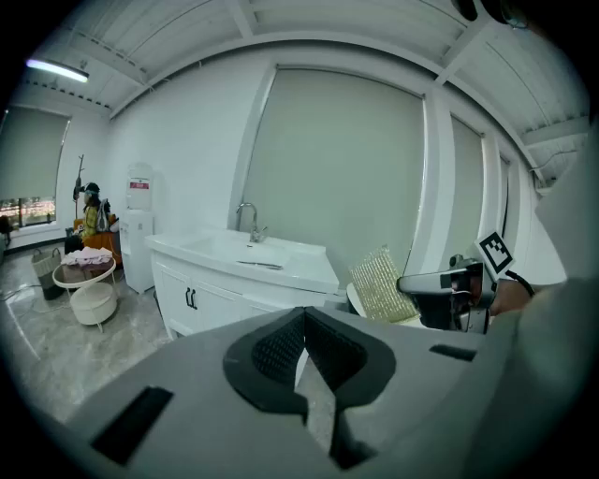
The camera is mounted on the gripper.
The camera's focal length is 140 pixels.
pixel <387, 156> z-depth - 102.2 cm.
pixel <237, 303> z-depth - 57.0 cm.
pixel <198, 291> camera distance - 59.5 cm.
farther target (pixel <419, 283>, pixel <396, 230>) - Pixel <396, 230>.
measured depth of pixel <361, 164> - 105.2 cm.
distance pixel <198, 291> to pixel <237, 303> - 22.9 cm.
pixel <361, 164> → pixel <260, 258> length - 109.8 cm.
